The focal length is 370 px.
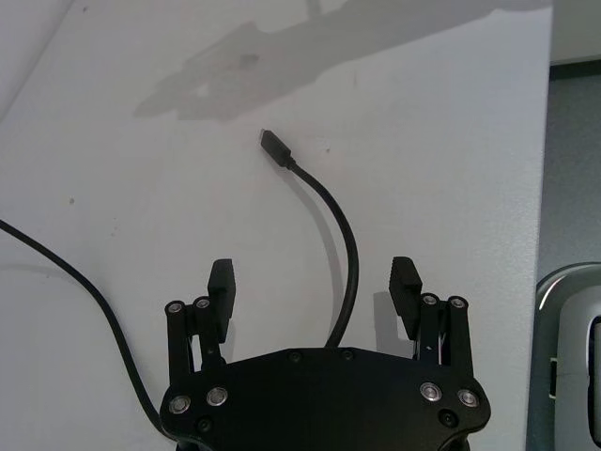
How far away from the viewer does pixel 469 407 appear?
0.325 ft

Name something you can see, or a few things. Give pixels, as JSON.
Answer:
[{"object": "long thin black data cable", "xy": [351, 242]}]

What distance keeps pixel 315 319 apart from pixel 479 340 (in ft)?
0.262

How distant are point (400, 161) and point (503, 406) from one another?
0.143 meters

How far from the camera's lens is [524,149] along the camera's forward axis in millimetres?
216

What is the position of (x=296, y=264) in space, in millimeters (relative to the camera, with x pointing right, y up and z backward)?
(-2, -22, -215)

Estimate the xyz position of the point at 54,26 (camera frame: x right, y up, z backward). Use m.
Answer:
(-0.300, 0.245, -0.448)

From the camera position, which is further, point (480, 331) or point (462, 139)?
point (462, 139)

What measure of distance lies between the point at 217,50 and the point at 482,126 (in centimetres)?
23.8

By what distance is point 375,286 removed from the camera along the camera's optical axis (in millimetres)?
198

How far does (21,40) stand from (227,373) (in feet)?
1.656

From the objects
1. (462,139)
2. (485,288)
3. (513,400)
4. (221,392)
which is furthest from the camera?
(462,139)

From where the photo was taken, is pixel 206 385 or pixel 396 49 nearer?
pixel 206 385

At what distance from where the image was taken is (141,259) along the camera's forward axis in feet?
0.783

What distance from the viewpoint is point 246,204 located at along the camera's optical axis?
243 millimetres

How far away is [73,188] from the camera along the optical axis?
0.287 m

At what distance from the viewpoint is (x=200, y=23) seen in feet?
1.200

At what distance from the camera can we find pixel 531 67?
24.2cm
